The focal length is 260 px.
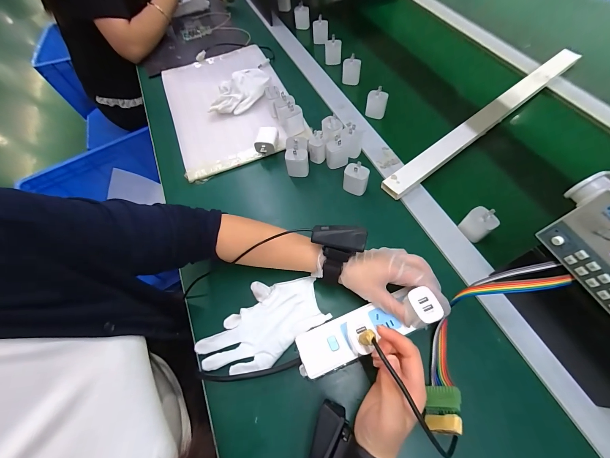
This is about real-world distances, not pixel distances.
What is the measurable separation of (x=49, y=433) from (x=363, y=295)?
308mm

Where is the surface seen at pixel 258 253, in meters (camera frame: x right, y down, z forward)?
(-0.065, 0.034, 0.368)

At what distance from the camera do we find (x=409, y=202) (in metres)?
0.467

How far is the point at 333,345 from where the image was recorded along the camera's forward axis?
340 millimetres

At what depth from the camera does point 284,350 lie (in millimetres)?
357

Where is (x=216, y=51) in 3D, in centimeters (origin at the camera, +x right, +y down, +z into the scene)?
(-23.4, -46.9, 69.1)

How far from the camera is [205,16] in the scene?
2.695ft

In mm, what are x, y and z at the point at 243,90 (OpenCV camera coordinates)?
(-139, -312, 588)

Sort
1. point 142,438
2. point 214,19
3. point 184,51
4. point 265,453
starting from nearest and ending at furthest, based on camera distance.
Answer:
point 142,438
point 265,453
point 184,51
point 214,19

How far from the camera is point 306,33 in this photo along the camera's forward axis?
0.791 meters

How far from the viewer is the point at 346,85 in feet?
2.150

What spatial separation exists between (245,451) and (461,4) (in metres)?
1.519

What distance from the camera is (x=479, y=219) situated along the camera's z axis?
406 millimetres

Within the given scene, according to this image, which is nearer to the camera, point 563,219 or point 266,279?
point 563,219

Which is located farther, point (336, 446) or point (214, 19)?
point (214, 19)

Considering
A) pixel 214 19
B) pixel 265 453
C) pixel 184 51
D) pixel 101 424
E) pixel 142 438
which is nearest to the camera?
pixel 101 424

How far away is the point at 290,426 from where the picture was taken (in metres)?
0.330

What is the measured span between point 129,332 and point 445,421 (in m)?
0.350

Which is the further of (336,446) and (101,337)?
(336,446)

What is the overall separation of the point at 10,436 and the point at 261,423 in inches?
9.73

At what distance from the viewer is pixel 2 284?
7.10 inches

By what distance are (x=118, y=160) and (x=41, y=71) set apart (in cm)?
67.0

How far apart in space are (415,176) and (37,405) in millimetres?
528
